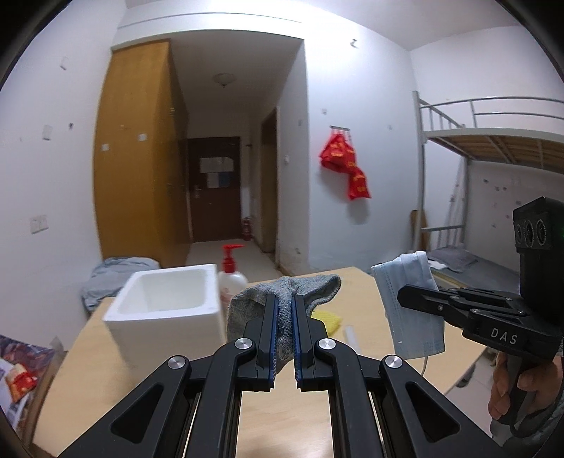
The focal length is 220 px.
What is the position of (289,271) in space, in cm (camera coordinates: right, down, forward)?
(6.8, 29.0, 243.4)

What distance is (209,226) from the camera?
4.10m

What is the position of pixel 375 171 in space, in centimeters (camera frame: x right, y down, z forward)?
(91.5, -72.9, 192.7)

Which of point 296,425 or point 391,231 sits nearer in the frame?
point 296,425

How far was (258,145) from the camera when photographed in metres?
3.16

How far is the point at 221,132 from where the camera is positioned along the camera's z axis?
3.70 m

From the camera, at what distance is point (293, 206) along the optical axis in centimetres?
212.5

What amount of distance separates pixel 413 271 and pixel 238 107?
416.3 cm

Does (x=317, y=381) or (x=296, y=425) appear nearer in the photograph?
(x=317, y=381)

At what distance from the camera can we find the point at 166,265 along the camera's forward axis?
1.78m

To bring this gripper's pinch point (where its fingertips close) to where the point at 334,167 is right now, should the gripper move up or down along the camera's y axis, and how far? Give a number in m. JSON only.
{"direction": "up", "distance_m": 0.690}

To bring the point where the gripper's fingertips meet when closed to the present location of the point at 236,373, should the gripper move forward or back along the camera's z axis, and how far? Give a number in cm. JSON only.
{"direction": "back", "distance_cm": 6.4}

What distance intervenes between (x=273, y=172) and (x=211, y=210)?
1725 mm

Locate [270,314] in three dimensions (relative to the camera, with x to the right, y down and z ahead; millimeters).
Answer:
(-6, 34, 102)

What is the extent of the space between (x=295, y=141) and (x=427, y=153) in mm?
1570

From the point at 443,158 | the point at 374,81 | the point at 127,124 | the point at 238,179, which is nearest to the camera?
the point at 127,124

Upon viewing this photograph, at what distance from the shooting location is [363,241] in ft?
6.79

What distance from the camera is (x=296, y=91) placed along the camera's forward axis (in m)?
1.72

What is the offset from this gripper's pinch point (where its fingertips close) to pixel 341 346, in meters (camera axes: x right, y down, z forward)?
(0.023, 0.005, -0.053)

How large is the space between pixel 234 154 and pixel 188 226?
64.39 inches

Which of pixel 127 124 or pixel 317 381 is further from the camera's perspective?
pixel 127 124

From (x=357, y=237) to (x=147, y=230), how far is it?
1889 millimetres

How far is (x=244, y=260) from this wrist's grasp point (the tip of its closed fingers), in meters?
3.02

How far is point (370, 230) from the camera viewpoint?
2.07 metres

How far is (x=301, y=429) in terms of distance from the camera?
22.3 centimetres

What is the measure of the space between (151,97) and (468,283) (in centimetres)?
279.1

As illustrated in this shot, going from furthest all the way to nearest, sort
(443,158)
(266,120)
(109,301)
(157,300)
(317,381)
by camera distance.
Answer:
(266,120) > (443,158) > (109,301) > (157,300) > (317,381)
